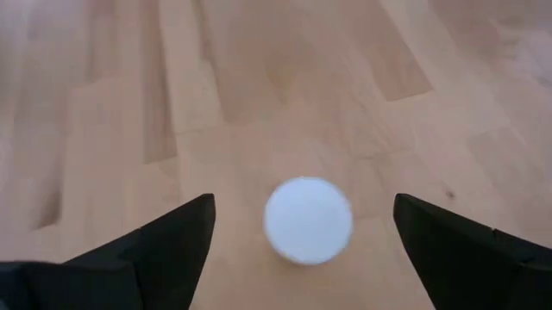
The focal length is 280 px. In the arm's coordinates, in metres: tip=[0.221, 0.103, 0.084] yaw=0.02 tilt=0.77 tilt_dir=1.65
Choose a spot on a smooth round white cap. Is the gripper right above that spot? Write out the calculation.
Smooth round white cap: pixel (307, 211)
Where the gripper would land: (301, 220)
Error right in the picture ~ 0.003 m
Error up in the picture ~ 0.005 m
Picture right, in the arm's axes = (cos(yaw), sin(yaw)) = (cos(0.02), sin(0.02)) = (1.000, 0.020)
Picture up, in the arm's axes = (-sin(yaw), cos(yaw)) = (-0.020, 1.000)
Move = error right * picture right + error up * picture up = 0.003 * (1.000, 0.020) + 0.005 * (-0.020, 1.000) = (0.003, 0.005) m
New position = tip + move = (0.221, 0.103) + (0.003, 0.005) = (0.224, 0.108) m
Distance to move = sqrt(0.003**2 + 0.005**2) = 0.006 m
Lined up (within 0.02 m)? 0.006 < 0.02, so yes
